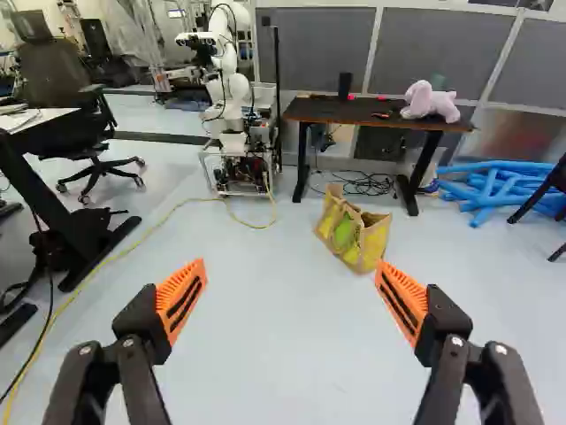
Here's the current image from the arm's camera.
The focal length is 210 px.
[request] Give me the range from the camera to the black-topped rectangular table at (x=318, y=110). In feet, please.
[reply] The camera is 4.4 feet from the black-topped rectangular table at (x=318, y=110).
[request] Give me the range from the camera to pixel (x=327, y=31). In feet, please.
[reply] The camera is 4.7 feet from pixel (x=327, y=31).
[request] Give me the range from the camera to pixel (x=245, y=258). In feet, please.
[reply] The camera is 4.2 feet from pixel (x=245, y=258).
[request] Give me the range from the camera to pixel (x=382, y=180). In feet, please.
[reply] The camera is 6.4 feet from pixel (x=382, y=180).
[request] Give me the range from the camera to pixel (x=359, y=23). In feet, please.
[reply] The camera is 4.5 feet from pixel (x=359, y=23).
[request] Give me the range from the camera to pixel (x=478, y=394). In feet, please.
[reply] The camera is 0.3 feet from pixel (x=478, y=394).
